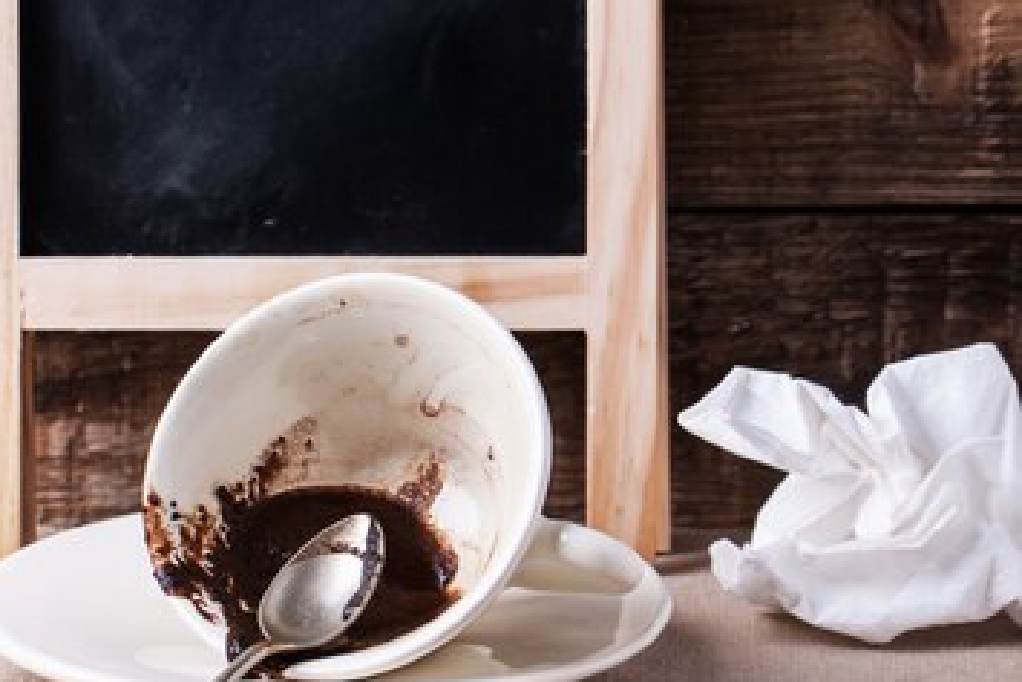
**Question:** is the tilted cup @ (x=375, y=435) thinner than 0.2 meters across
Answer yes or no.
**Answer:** yes

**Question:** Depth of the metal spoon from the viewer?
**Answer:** 0.654 meters

